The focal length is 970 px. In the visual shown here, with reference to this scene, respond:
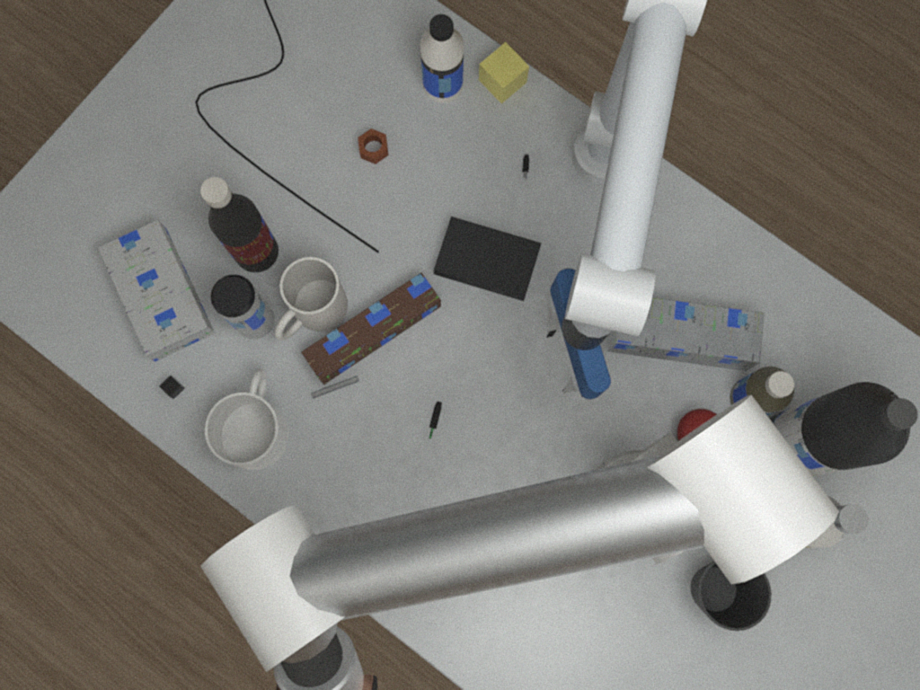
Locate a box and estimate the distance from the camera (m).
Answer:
(695, 335), 1.212 m

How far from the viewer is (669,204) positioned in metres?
1.31

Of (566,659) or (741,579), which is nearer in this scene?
(741,579)

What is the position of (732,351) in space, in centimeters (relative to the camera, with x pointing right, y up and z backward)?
(34.0, -0.8, -120.8)

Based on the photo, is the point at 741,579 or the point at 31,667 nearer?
the point at 741,579

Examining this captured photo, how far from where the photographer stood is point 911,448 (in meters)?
1.25

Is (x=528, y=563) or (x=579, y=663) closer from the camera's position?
(x=528, y=563)

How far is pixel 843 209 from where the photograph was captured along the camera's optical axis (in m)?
2.06

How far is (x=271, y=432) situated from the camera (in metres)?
1.24

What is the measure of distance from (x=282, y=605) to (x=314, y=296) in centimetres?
55.2

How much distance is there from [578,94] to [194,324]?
46.36 inches

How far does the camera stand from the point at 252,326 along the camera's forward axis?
3.950 ft

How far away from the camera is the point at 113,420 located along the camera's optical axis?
1.96 meters

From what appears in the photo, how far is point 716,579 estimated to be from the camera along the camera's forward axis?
1211mm

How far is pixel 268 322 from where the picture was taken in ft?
4.08

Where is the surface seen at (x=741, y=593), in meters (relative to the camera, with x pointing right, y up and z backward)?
(0.346, -0.306, -1.192)

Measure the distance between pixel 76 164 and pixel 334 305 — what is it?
1.422ft

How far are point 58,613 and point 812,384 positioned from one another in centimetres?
146.7
